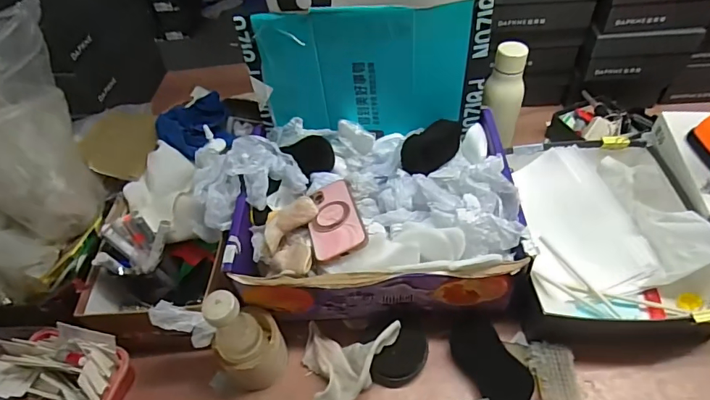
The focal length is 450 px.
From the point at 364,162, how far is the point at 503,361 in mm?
359

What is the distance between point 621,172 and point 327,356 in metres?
0.541

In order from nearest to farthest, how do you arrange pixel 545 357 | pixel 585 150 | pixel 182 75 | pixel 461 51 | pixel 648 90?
pixel 545 357 → pixel 461 51 → pixel 585 150 → pixel 648 90 → pixel 182 75

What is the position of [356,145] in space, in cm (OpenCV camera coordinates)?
(0.2, -9.0, 74.5)

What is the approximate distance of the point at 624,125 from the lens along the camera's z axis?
83.8 cm

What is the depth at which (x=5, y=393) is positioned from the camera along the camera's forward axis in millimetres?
613

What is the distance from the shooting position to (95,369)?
587 millimetres

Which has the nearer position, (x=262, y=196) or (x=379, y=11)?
(x=379, y=11)

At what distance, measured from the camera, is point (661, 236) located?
2.131ft

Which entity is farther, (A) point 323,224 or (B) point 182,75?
(B) point 182,75

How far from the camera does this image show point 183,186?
787 millimetres

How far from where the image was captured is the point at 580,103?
35.50 inches

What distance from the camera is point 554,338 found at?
0.623 meters

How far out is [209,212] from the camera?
2.182ft

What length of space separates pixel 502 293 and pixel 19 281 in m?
0.680

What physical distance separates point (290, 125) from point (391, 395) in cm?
44.8

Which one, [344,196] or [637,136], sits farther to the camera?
[637,136]

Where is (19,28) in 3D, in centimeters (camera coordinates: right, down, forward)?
(-48.8, -25.0, 65.9)

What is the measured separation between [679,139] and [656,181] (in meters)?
0.087

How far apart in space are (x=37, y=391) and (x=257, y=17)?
58.5 centimetres

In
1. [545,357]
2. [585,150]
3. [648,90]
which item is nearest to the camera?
[545,357]

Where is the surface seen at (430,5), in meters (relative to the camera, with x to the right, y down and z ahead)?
(0.101, -0.258, 0.601)

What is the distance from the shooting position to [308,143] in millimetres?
755
